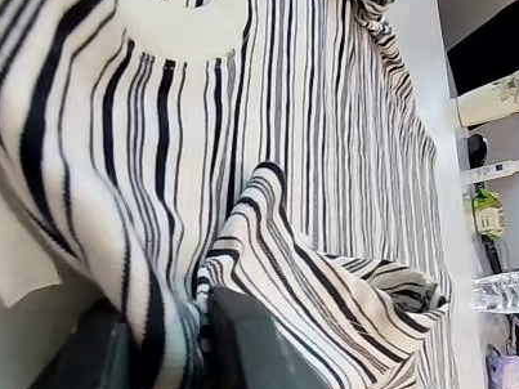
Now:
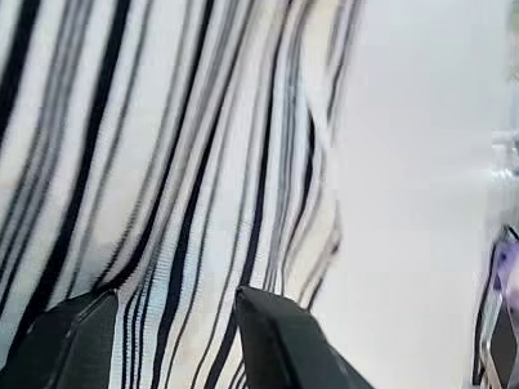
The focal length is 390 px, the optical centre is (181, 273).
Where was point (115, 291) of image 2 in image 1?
moved
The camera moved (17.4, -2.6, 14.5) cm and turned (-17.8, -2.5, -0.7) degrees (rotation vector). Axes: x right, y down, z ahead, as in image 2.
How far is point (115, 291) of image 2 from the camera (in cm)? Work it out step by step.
Match in image 1: it moved, so can't triangulate
Estimated depth ~ 9.9 cm
